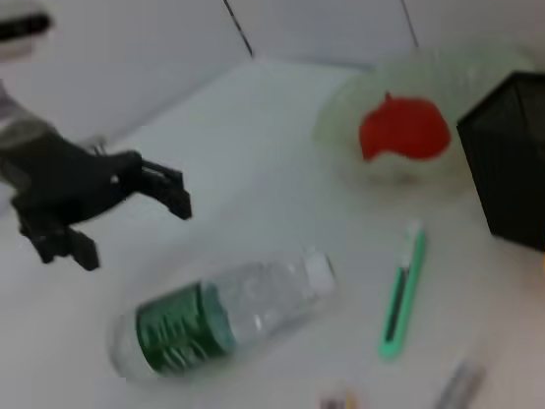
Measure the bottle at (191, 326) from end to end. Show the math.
Physical size ~ 18.1 cm
Opposite edges: (110, 359), (332, 271)
Apparent size = sqrt((332 - 110)**2 + (359 - 271)**2) = 239 px
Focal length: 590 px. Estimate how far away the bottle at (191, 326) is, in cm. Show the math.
Depth = focal length * physical size / apparent size = 590 * 18.1 / 239 = 44.7 cm
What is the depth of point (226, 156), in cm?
75.0
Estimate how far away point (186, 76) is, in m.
0.981
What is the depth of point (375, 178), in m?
0.588
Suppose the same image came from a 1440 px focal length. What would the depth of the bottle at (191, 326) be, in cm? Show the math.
Depth = focal length * physical size / apparent size = 1440 * 18.1 / 239 = 109.1 cm
